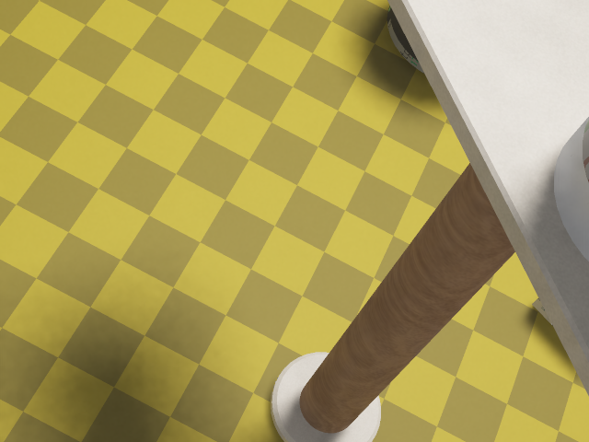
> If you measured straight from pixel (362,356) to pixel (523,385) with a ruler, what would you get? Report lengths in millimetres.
approximately 162 millimetres
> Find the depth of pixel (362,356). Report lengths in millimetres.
approximately 407 millimetres
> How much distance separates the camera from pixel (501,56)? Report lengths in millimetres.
approximately 262 millimetres
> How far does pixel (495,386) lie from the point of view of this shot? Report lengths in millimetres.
approximately 528 millimetres
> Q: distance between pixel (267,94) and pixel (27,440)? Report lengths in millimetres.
approximately 246 millimetres
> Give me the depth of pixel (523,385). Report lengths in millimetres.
approximately 532 millimetres
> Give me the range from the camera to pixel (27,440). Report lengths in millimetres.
approximately 456 millimetres
